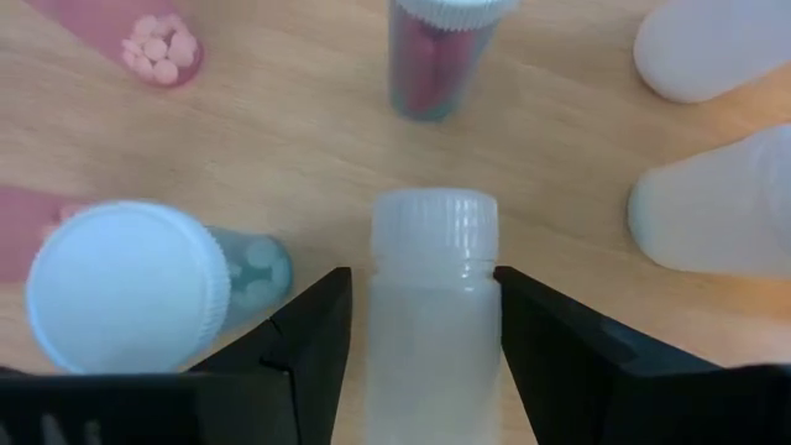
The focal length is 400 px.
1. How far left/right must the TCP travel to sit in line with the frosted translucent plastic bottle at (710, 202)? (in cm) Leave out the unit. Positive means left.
-6.2
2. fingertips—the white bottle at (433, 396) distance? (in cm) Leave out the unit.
3.3
